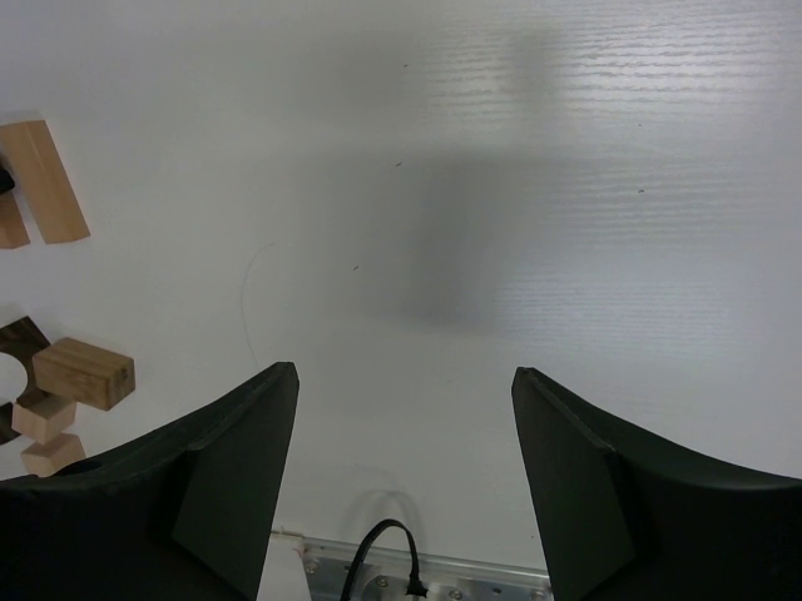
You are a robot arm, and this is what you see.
Reading the image line by line, starting at the top like a page of text, which of the larger tan block at pixel x=43, y=460 or the brown block at pixel x=73, y=369 comes earlier?
=> The brown block.
Cropping in from just one edge, from which edge, top or bottom, would the brown block at pixel x=73, y=369 survive longer than the larger tan block at pixel x=43, y=460?
=> Bottom.
